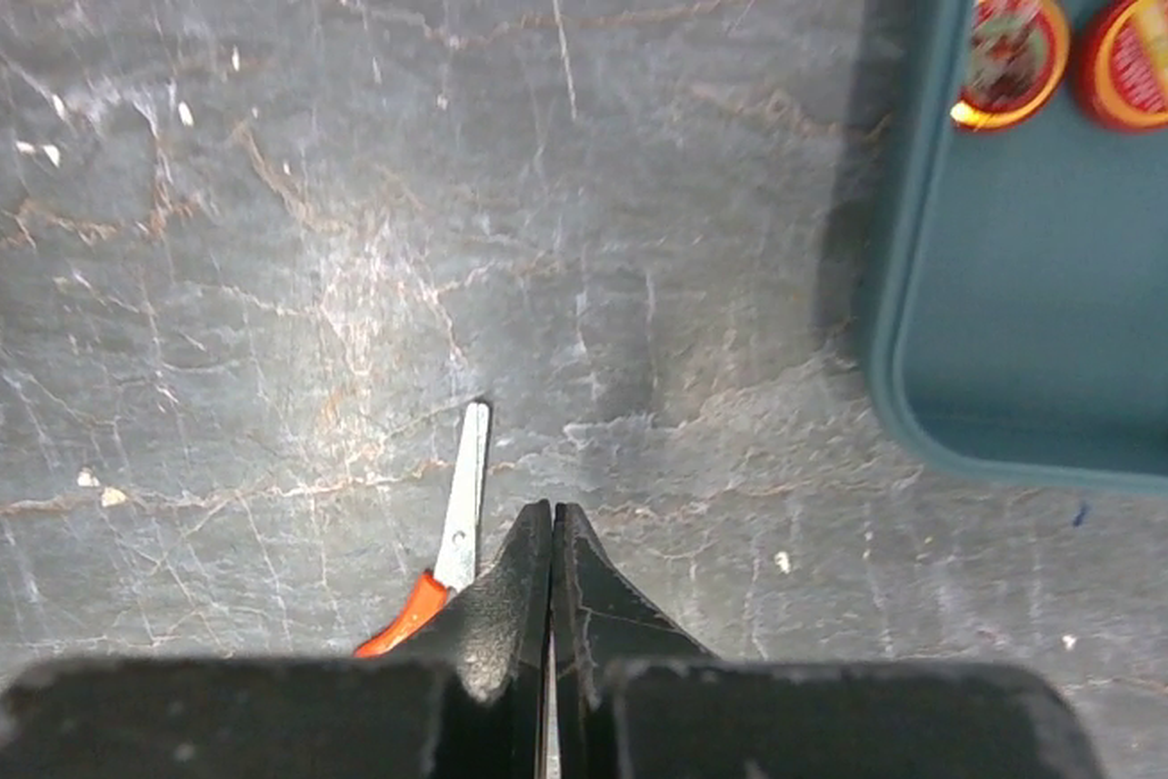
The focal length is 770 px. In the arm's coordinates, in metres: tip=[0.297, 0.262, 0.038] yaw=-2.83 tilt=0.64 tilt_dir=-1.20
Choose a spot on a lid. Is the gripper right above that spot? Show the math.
Lid: pixel (1161, 43)
Going straight down, the gripper lands at: (559, 472)
Offset right in the picture ≈ 0.111 m
Offset up in the picture ≈ 0.087 m
Picture right, in the arm's axes = (cos(yaw), sin(yaw)) = (cos(-2.83), sin(-2.83)) = (-0.952, -0.307)
Picture up, in the arm's axes = (-sin(yaw), cos(yaw)) = (0.307, -0.952)
Move = offset right × picture right + offset up × picture up = 0.111 × (-0.952, -0.307) + 0.087 × (0.307, -0.952) = (-0.079, -0.117) m
Goal = tip + move = (0.297, 0.262) + (-0.079, -0.117) = (0.218, 0.145) m
Length of the move = √((-0.079)² + (-0.117)²) = 0.141 m
Lined up (within 0.02 m)? 0.141 ≥ 0.02, so no
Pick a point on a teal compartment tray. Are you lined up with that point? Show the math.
Teal compartment tray: pixel (1092, 290)
Going straight down, the gripper lands at: (559, 472)
Offset right in the picture ≈ 0.112 m
Offset up in the picture ≈ 0.042 m
Picture right, in the arm's axes = (cos(yaw), sin(yaw)) = (cos(-2.83), sin(-2.83)) = (-0.952, -0.307)
Picture up, in the arm's axes = (-sin(yaw), cos(yaw)) = (0.307, -0.952)
Move = offset right × picture right + offset up × picture up = 0.112 × (-0.952, -0.307) + 0.042 × (0.307, -0.952) = (-0.094, -0.074) m
Goal = tip + move = (0.297, 0.262) + (-0.094, -0.074) = (0.203, 0.188) m
Length of the move = √((-0.094)² + (-0.074)²) = 0.120 m
Lined up (within 0.02 m)? 0.120 ≥ 0.02, so no
